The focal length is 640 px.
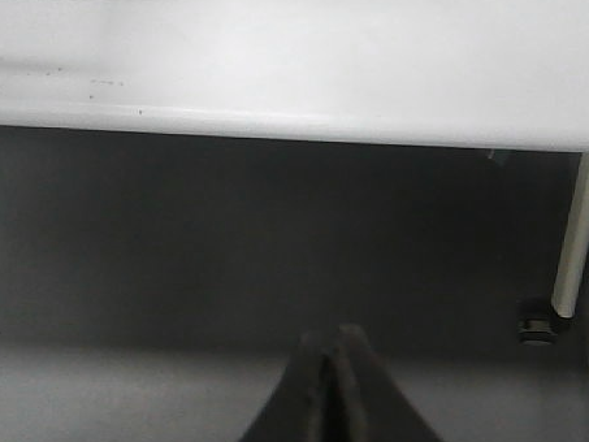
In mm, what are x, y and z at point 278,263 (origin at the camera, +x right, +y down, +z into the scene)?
(-27, 73, 1111)

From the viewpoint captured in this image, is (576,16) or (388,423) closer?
(388,423)

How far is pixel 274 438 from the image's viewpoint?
78mm

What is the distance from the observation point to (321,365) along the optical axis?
9.7 centimetres

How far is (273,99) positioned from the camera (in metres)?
0.41

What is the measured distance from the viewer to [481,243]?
1.10 m

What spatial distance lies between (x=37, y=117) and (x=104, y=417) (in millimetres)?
762

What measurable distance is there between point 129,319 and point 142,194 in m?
0.22

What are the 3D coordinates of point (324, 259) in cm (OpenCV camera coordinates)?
(5.2, 6.7, 111.0)

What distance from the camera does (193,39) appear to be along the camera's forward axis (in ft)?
1.37

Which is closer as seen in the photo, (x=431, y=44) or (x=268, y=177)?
(x=431, y=44)

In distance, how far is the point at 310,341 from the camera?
104 millimetres

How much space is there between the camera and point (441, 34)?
41.8 cm

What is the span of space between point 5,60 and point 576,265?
78.0 centimetres

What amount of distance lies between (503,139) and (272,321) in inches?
29.22

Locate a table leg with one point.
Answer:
(576, 235)

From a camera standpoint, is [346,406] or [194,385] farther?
[194,385]

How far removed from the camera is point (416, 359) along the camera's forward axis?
1.06 meters
